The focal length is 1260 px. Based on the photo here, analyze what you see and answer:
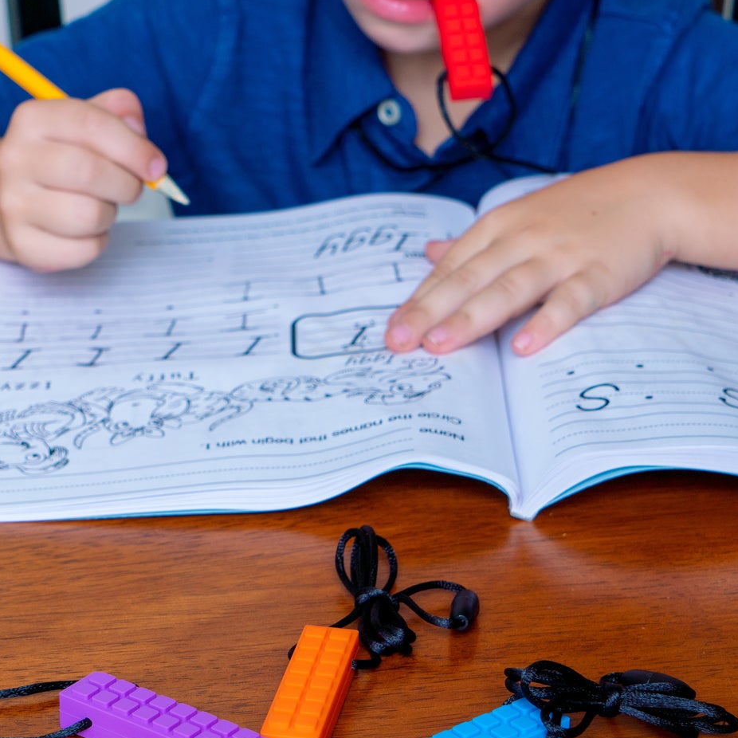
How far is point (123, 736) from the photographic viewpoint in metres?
0.35

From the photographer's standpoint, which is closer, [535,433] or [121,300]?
[535,433]

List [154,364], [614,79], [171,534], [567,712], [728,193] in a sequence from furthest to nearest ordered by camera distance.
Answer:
[614,79], [728,193], [154,364], [171,534], [567,712]

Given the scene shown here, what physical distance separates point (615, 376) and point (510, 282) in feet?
0.29

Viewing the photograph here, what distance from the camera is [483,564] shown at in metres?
0.46

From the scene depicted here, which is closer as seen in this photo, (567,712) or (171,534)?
(567,712)

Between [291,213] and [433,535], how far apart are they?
34cm

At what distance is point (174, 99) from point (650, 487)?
59 centimetres

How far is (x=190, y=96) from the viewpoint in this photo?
97 centimetres

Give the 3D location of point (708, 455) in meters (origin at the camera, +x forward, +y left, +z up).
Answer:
(0.50, -0.13, -0.03)

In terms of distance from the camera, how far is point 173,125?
3.25ft

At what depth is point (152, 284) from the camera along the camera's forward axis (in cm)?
69

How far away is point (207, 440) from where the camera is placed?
1.72 feet

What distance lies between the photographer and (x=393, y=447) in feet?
1.65

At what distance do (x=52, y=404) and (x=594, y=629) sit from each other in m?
0.26

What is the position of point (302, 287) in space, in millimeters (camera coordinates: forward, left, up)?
(675, 36, 44)

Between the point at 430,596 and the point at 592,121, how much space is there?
63cm

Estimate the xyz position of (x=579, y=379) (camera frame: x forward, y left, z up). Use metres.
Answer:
(0.56, -0.09, 0.00)

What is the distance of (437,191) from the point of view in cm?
97

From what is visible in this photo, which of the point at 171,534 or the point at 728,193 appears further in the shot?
the point at 728,193

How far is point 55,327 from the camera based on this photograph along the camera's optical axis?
63 centimetres

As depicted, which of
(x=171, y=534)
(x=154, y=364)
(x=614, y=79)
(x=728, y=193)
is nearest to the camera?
(x=171, y=534)

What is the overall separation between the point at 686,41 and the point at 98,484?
26.0 inches
